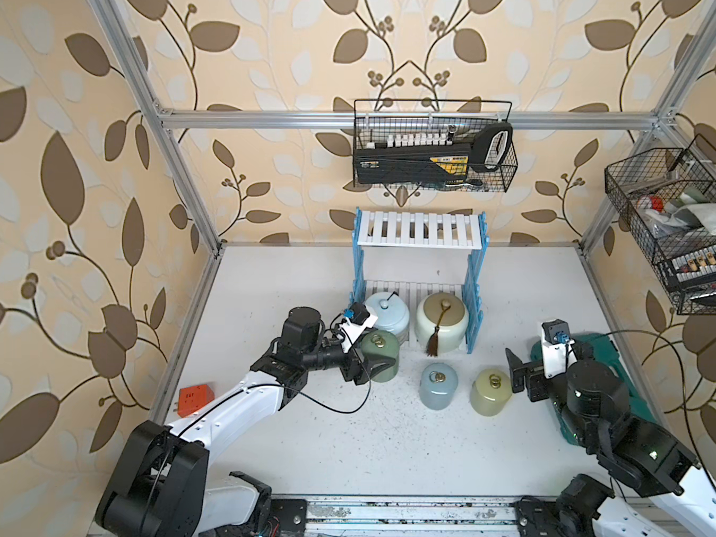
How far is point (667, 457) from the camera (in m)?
0.484
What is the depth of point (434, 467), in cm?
82.4
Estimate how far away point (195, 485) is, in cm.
42.8
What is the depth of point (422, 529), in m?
0.750
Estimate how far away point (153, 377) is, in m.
0.965
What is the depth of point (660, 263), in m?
0.748
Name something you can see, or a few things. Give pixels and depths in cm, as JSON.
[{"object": "yellow-green tea canister", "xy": [491, 389], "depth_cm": 83.8}, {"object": "blue tea canister", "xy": [438, 381], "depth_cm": 84.5}, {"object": "cream jar with tassel", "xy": [442, 319], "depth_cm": 90.7}, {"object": "black yellow tool box", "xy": [400, 163], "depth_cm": 84.3}]
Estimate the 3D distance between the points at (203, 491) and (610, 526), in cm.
60.3
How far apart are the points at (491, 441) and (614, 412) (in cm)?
41.5
